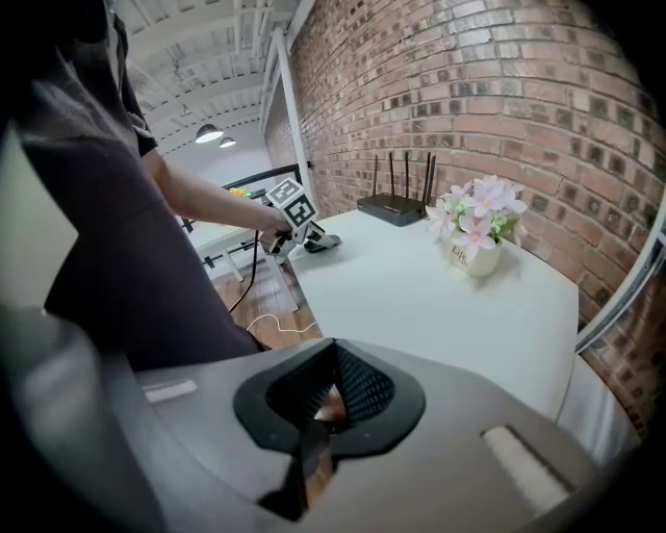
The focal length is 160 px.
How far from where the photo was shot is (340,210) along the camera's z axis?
1.43 metres

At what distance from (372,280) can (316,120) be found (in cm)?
154.1

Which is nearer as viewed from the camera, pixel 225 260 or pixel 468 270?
pixel 468 270

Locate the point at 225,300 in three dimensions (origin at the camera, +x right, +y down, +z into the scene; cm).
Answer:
(-114.7, 39.6, 139.3)

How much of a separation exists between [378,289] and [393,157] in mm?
681

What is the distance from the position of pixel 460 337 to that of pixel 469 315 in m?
0.05

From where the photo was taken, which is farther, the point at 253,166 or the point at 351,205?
the point at 253,166

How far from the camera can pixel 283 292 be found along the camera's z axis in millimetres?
1047

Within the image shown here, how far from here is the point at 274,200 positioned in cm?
27.8

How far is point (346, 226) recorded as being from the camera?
0.54 m

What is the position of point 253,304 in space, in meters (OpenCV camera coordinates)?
(-0.762, 0.390, 1.309)

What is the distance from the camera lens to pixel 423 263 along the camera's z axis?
1.090 ft

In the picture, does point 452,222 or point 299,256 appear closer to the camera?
point 452,222

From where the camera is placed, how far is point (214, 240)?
67.9cm

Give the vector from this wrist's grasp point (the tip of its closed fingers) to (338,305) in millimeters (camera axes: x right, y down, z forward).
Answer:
(10, 27, 174)

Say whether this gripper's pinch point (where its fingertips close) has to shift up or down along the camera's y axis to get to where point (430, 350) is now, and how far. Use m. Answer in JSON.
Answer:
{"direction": "down", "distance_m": 0.073}

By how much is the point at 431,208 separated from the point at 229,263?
5.752ft

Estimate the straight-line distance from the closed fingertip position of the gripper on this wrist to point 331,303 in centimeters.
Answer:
18.2

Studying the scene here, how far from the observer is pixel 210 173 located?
342.7 cm

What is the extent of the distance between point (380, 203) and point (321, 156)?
3.812ft

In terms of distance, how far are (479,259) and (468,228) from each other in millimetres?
97

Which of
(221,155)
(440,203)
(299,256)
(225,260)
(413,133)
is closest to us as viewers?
(440,203)

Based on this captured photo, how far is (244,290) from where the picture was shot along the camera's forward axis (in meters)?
1.47

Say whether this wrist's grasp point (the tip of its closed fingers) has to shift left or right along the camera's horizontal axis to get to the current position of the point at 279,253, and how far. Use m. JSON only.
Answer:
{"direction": "left", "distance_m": 0.127}

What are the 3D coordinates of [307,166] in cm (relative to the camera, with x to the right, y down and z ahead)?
(-31.5, -102.0, 151.2)

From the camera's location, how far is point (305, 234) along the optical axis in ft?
1.10

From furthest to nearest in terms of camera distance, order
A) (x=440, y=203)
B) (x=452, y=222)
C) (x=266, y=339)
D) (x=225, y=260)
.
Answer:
(x=225, y=260), (x=266, y=339), (x=440, y=203), (x=452, y=222)
